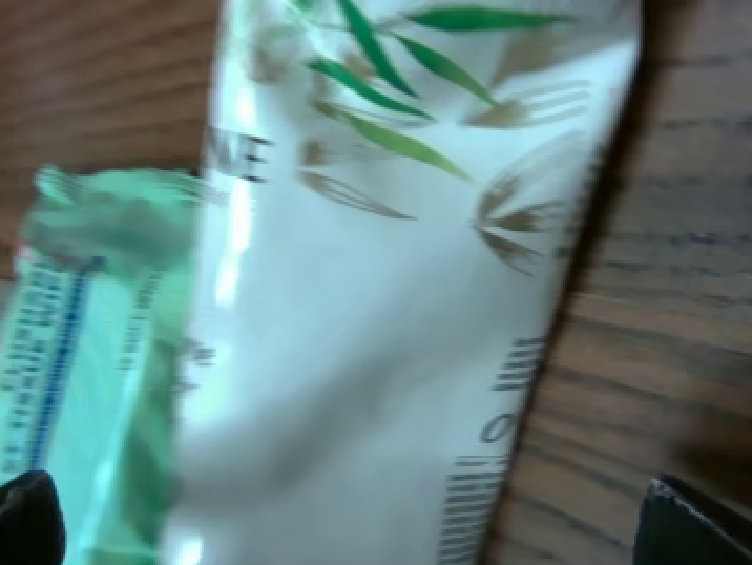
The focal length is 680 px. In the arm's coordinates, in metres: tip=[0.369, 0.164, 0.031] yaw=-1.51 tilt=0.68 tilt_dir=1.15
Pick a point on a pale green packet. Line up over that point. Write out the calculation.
Pale green packet: pixel (68, 410)
Spot straight below the gripper: (395, 477)
Error right in the picture: about -0.066 m
Error up in the picture: about 0.000 m
Picture right, in the arm's axes = (cos(yaw), sin(yaw)) = (cos(-1.51), sin(-1.51)) = (0.061, -0.998)
Picture up, in the arm's axes = (-sin(yaw), cos(yaw)) = (0.998, 0.061)
Move = error right * picture right + error up * picture up = -0.066 * (0.061, -0.998) + 0.000 * (0.998, 0.061) = (-0.004, 0.066) m
Target = tip + move = (0.369, 0.164) + (-0.004, 0.066) = (0.365, 0.230) m
Distance to move = sqrt((-0.004)^2 + 0.066^2) = 0.066 m
Already lined up (within 0.02 m)? 0.066 >= 0.02, so no
